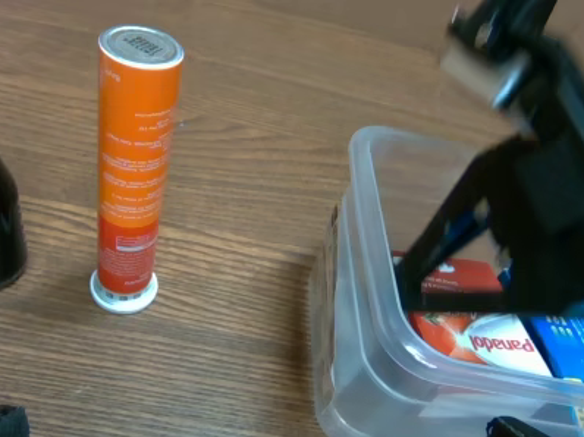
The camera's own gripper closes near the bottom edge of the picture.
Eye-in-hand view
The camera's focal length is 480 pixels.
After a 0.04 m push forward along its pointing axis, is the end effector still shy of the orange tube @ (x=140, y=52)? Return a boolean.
true

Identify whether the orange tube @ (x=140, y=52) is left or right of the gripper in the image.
left

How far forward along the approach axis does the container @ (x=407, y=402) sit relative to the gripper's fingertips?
5.1 cm

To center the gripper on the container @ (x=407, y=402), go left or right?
right

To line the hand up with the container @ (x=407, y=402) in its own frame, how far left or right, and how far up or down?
right by 5.2 cm, down by 3.8 cm

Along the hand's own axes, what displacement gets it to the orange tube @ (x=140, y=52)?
left by 3.6 cm, up by 6.7 cm, forward by 9.5 cm

